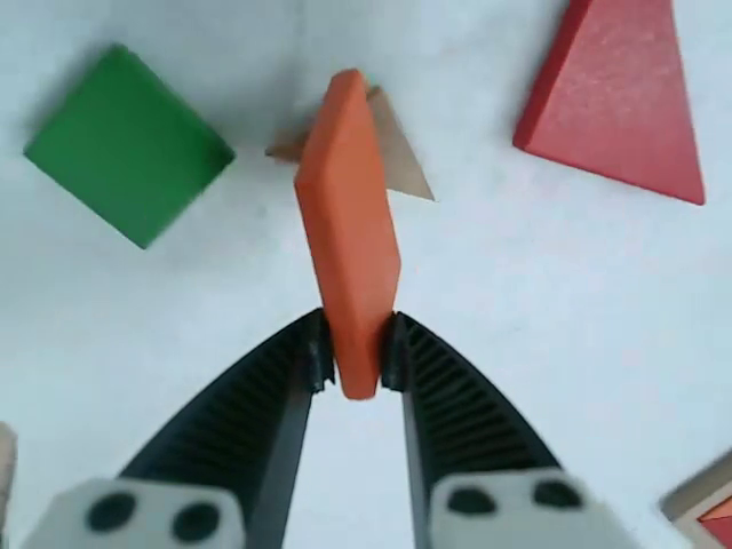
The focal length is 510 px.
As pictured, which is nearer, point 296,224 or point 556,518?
point 556,518

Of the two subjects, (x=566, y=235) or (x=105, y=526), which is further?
(x=566, y=235)

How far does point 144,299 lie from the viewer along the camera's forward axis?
16.7 cm

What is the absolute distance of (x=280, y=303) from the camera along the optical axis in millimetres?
175

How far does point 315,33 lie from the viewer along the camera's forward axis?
0.474 feet

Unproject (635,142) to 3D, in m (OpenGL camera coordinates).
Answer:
(0.082, 0.042, -0.165)

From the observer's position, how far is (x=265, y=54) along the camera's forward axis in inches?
5.67

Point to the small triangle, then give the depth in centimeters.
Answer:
[403,174], 16.1 centimeters

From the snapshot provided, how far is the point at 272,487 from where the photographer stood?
0.088 metres

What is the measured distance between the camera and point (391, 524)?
0.734 feet

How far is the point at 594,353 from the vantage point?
0.202 m

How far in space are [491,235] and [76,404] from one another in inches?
6.07

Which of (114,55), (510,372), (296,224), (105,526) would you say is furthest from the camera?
(510,372)

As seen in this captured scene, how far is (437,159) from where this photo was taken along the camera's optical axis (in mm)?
165

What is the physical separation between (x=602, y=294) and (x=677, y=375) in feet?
0.185

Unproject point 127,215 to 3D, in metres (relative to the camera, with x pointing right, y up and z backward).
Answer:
(-0.072, 0.017, -0.148)

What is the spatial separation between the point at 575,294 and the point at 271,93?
127mm
